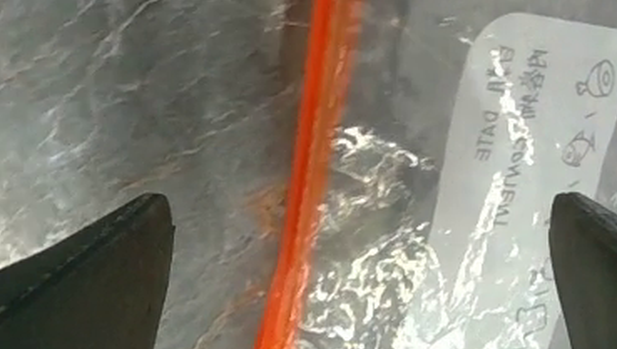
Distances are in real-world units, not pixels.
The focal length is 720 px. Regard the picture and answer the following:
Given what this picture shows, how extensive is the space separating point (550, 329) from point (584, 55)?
0.08 m

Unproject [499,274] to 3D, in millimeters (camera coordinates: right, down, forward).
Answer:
(54, 28, 204)

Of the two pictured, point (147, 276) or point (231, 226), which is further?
point (231, 226)

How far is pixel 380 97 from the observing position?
0.18 metres

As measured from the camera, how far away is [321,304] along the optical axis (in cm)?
19.7

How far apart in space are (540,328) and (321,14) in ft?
0.37

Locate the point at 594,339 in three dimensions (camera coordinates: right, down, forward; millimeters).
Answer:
(49, 28, 121)

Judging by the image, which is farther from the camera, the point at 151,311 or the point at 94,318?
the point at 151,311

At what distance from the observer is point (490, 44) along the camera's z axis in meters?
0.18

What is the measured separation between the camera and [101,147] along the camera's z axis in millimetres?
173

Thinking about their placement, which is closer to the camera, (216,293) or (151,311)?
(151,311)

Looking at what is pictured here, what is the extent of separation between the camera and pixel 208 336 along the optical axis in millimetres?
194

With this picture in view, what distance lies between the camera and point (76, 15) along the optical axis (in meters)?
0.16

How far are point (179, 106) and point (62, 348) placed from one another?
82 mm

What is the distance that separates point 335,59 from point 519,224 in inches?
2.81

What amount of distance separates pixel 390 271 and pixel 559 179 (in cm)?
5.3

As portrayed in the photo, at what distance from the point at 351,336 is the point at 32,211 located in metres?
0.09

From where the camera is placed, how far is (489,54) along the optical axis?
7.14 inches

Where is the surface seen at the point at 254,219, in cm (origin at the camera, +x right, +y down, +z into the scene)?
(-1.3, 1.1, 18.6)

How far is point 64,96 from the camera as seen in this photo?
16.8 cm

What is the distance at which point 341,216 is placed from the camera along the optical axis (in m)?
0.19

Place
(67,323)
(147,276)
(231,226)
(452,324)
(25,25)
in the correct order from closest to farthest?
(67,323) < (147,276) < (25,25) < (231,226) < (452,324)

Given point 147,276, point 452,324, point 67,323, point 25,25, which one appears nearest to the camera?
point 67,323
